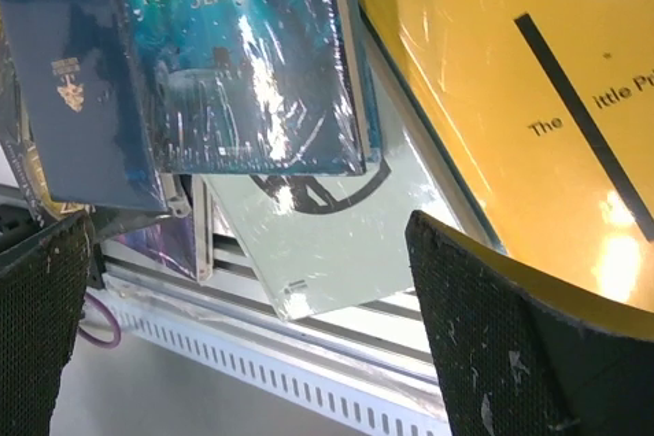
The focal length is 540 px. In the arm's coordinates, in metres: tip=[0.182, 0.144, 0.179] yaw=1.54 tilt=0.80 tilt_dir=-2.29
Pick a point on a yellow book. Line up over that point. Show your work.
Yellow book: pixel (535, 22)
Going straight down, the gripper lands at: (440, 98)
Gap right in the image ≈ 0.034 m
Gap up in the image ≈ 0.039 m
Image right, in the arm's axes = (cos(yaw), sin(yaw)) = (cos(1.54), sin(1.54)) = (0.031, 1.000)
Image up, in the arm's axes = (-sin(yaw), cos(yaw)) = (-1.000, 0.031)
Move = gap right × image right + gap up × image up = 0.034 × (0.031, 1.000) + 0.039 × (-1.000, 0.031) = (-0.038, 0.035) m
Target = tip + move = (0.182, 0.144) + (-0.038, 0.035) = (0.144, 0.179) m
Distance to move = √((-0.038)² + 0.035²) = 0.052 m
Lined up before the move (within 0.02 m)? 0.052 ≥ 0.02, so no
